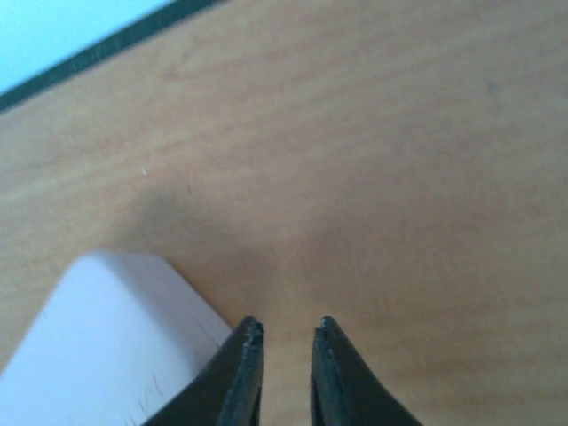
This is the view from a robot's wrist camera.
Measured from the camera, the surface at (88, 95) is 7 inches away.
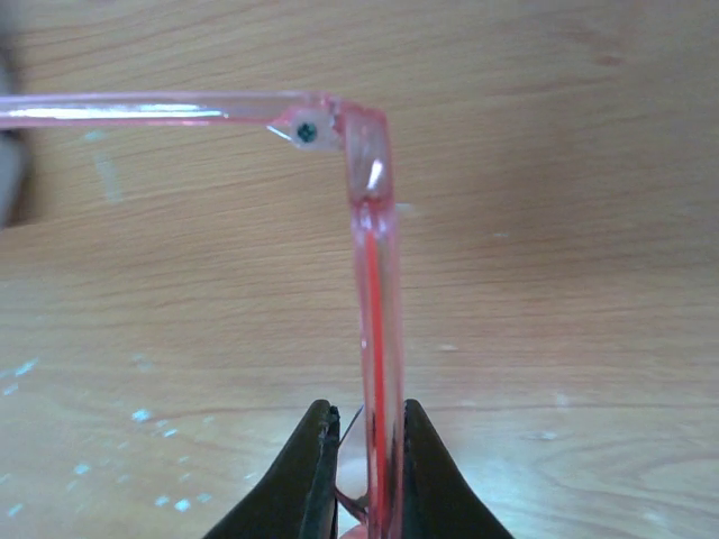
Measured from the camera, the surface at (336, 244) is 6 inches away.
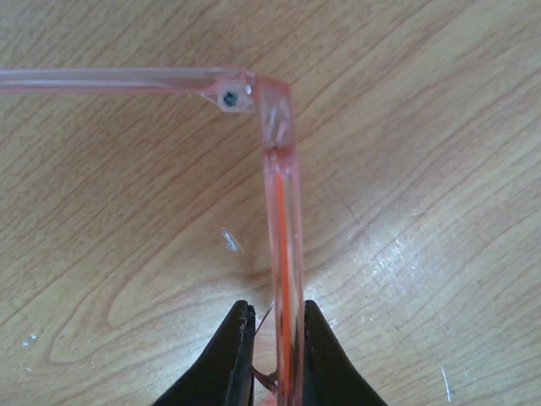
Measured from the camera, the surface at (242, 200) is 4 inches away.
